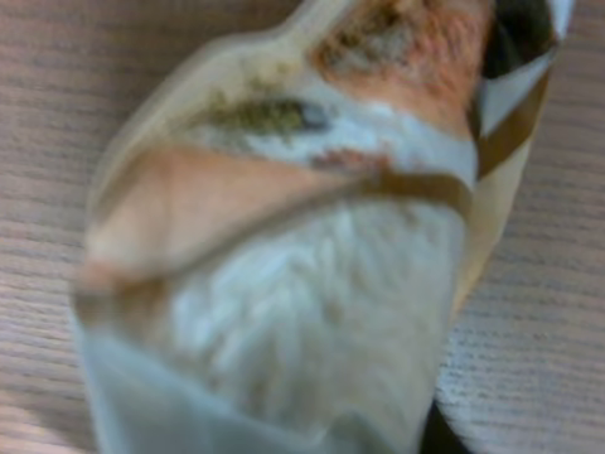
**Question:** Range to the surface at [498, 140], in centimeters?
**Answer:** Roughly 8.3 cm.

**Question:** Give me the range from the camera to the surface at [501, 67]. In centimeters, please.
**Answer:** The depth is 7.9 cm.

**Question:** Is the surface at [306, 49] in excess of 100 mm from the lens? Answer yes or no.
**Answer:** no

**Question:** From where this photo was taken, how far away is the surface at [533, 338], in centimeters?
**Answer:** Approximately 10.1 cm.

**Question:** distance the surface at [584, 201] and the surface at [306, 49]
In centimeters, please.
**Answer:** Estimated: 6.7 cm.

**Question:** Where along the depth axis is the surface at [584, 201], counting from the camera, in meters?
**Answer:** Close to 0.089 m.

